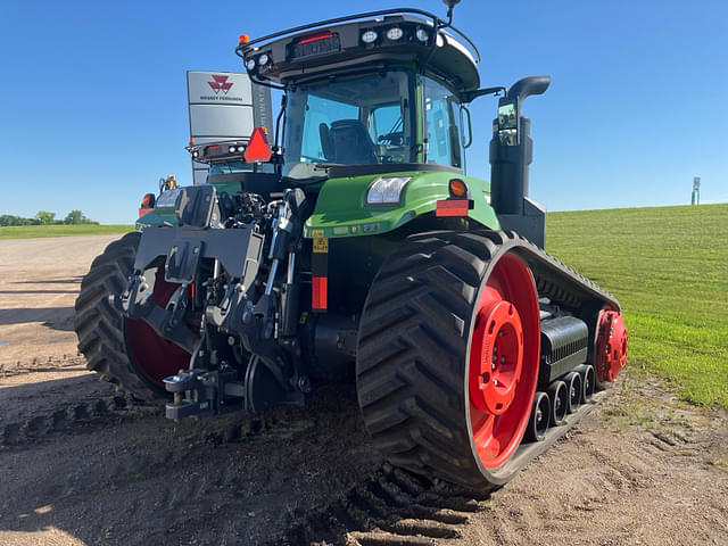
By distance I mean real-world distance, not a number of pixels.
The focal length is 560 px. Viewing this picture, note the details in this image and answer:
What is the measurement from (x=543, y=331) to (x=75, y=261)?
24.1m

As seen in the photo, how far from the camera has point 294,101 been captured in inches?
184

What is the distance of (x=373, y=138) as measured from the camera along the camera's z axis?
429 centimetres

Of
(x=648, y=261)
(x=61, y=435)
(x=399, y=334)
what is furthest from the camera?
(x=648, y=261)

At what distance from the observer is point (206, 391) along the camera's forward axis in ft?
11.8

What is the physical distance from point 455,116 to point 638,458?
10.1 feet

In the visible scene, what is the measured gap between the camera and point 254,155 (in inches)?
192

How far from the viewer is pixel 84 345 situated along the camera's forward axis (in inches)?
181

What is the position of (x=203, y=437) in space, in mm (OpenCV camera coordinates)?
(-1266, 1293, 4371)

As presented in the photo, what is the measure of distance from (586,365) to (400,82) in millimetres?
3034

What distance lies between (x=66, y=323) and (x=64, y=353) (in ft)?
8.21

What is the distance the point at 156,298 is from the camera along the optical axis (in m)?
4.52

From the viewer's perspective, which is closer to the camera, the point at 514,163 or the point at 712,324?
the point at 514,163

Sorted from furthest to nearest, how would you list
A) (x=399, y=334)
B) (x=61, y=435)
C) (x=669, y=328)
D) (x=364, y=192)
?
1. (x=669, y=328)
2. (x=61, y=435)
3. (x=364, y=192)
4. (x=399, y=334)

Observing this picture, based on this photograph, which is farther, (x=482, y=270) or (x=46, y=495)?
(x=46, y=495)

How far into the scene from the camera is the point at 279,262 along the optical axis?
3.55 meters

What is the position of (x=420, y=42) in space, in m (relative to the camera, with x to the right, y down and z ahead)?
(0.39, -1.60, 3.86)

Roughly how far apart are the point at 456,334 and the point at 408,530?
1.14 m

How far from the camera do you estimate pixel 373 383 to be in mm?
2865

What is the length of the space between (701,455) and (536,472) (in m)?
1.36

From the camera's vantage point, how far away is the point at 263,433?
4414 mm

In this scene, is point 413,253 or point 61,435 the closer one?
point 413,253

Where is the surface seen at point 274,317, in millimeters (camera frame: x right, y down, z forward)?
(-555, 279, 3455)
